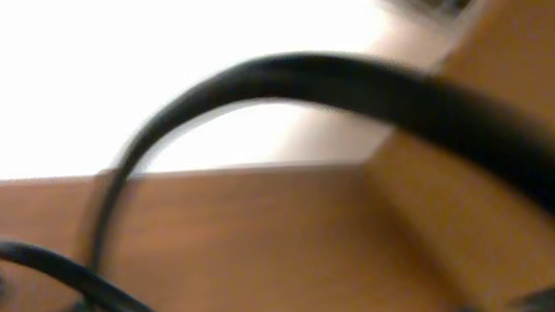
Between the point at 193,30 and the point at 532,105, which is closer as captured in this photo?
the point at 193,30

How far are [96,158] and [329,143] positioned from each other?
48.2cm

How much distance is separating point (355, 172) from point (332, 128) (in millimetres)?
194

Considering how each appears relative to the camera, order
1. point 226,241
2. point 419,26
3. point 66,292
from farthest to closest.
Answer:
point 419,26, point 226,241, point 66,292

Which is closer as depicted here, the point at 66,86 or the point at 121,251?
the point at 66,86

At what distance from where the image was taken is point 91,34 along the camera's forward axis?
0.460 metres

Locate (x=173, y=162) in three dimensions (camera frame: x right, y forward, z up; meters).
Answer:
(-0.173, 0.672, -0.011)

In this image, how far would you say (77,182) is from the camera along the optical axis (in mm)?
589

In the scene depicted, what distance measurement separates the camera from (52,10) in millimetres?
422

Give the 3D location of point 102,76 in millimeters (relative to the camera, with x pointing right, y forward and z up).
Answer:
(-213, 501, 96)

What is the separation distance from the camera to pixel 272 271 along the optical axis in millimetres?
632

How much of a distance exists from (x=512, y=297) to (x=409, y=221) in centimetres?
26.1

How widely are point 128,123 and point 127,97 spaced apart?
4.5cm

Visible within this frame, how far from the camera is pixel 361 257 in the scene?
2.491ft

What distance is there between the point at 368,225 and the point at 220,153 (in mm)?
357

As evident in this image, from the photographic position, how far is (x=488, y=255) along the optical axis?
825 millimetres

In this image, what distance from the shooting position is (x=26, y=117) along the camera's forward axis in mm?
486

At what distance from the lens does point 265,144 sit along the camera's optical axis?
30.33 inches

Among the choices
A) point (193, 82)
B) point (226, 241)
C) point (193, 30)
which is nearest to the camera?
point (193, 30)

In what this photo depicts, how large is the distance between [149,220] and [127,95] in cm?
18.5

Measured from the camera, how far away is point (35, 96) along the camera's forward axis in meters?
0.474

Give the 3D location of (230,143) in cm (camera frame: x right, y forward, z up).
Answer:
(-8.2, 71.3, 2.1)

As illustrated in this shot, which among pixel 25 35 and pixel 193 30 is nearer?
pixel 25 35
